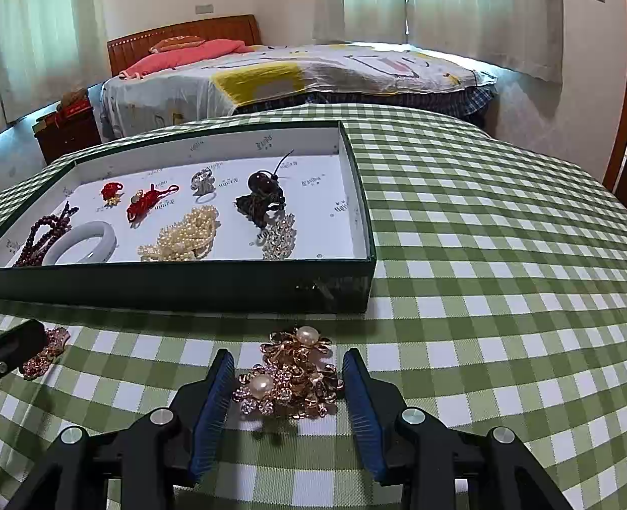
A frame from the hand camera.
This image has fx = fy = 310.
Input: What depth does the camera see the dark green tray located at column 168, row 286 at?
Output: Somewhere near 13.7 cm.
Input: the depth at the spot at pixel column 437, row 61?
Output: The camera is 116.7 cm from the spot at pixel column 437, row 61.
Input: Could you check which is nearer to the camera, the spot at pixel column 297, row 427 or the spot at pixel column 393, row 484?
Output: That's the spot at pixel column 393, row 484.
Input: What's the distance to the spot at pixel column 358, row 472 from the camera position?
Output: 9.1 cm.
